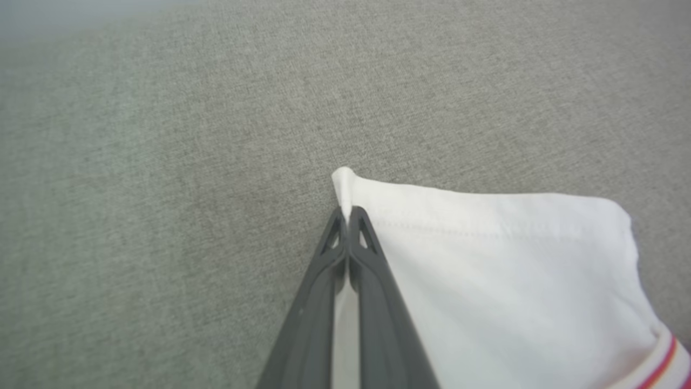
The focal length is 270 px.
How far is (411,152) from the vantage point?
0.11 m

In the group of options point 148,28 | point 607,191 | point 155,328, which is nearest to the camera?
point 155,328

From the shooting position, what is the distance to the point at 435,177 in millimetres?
105

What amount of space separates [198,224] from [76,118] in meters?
0.08

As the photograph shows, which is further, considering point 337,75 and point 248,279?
point 337,75

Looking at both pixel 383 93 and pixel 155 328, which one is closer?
pixel 155 328

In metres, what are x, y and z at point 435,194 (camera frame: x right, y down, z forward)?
(0.035, 0.003, 0.103)

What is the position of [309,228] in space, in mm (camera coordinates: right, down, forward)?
(-13, 15, 96)

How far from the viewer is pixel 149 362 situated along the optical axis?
80mm

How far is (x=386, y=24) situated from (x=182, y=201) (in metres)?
0.13

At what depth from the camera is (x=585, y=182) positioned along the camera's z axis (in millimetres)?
110

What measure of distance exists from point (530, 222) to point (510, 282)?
0.03m

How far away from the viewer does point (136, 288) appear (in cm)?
8.6

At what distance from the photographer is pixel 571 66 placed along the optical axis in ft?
0.43

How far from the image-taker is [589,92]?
12.7 centimetres

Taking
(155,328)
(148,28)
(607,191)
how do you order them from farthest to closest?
(148,28) → (607,191) → (155,328)

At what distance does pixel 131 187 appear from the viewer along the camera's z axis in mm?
98

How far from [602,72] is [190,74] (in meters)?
0.21

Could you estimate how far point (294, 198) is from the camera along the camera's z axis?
0.10m

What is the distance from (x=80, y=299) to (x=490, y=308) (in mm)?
141

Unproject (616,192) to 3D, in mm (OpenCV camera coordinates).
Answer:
(119, 3, 110)

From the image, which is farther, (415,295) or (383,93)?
(383,93)

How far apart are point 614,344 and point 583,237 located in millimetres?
38
